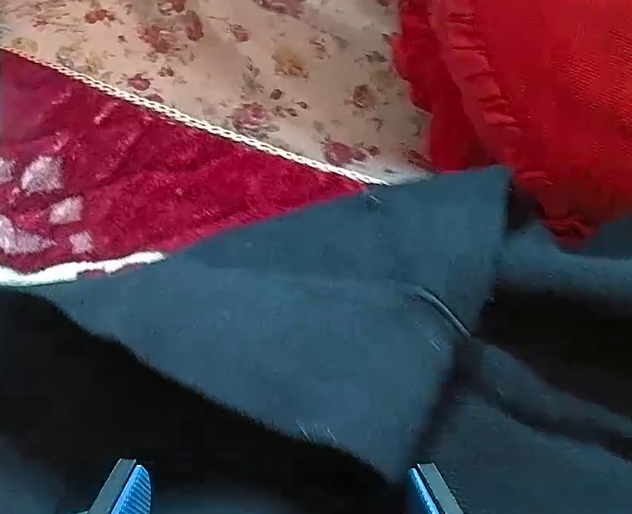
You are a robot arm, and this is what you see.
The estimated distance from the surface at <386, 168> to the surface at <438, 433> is 27.6cm.
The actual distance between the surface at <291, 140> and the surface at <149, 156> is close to 13.6cm.
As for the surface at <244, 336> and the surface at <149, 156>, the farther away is the surface at <149, 156>.
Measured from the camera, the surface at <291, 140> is 38.1cm away.
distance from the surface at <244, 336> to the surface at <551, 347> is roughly 10.4cm
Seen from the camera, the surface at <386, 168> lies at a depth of 37.5cm.
